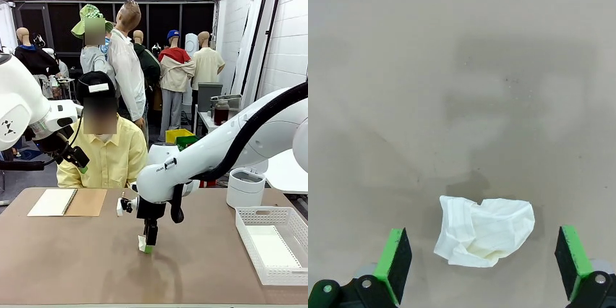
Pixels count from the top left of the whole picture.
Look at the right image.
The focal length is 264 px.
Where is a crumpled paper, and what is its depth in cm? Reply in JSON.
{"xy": [485, 231], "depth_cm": 13.2}
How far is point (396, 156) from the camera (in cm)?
15.6
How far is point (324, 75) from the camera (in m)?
0.147
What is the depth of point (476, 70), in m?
0.141
